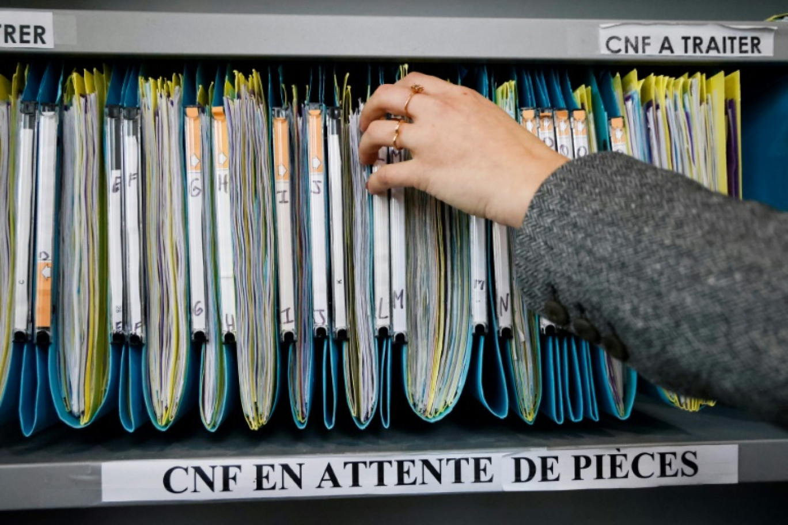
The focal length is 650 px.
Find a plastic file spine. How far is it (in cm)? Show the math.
Pixel: (25, 223)
Opposite edges: (21, 341), (27, 102)
Apparent size = √((27 - 21)² + (341 - 102)²) = 239 px
True size ≈ 17.3 cm
Distance = focal length · true size / apparent size = 650 · 17.3 / 239 = 47.1 cm
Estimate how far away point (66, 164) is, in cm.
48.7
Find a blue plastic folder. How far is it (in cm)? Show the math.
Pixel: (28, 348)
Opposite edges: (31, 433), (38, 68)
Apparent size = √((38 - 31)² + (433 - 68)²) = 365 px
True size ≈ 27.1 cm
Distance = focal length · true size / apparent size = 650 · 27.1 / 365 = 48.3 cm
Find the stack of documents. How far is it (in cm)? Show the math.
Pixel: (247, 244)
Opposite edges: (238, 74), (257, 426)
Apparent size = √((257 - 238)² + (426 - 74)²) = 353 px
True size ≈ 26.3 cm
Distance = focal length · true size / apparent size = 650 · 26.3 / 353 = 48.4 cm
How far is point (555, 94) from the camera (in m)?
0.520
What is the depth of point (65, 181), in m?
0.488
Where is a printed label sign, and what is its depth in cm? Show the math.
Pixel: (419, 473)
Opposite edges: (102, 482), (735, 464)
Apparent size = √((735 - 102)² + (482 - 464)²) = 633 px
True size ≈ 45.4 cm
Distance = focal length · true size / apparent size = 650 · 45.4 / 633 = 46.6 cm
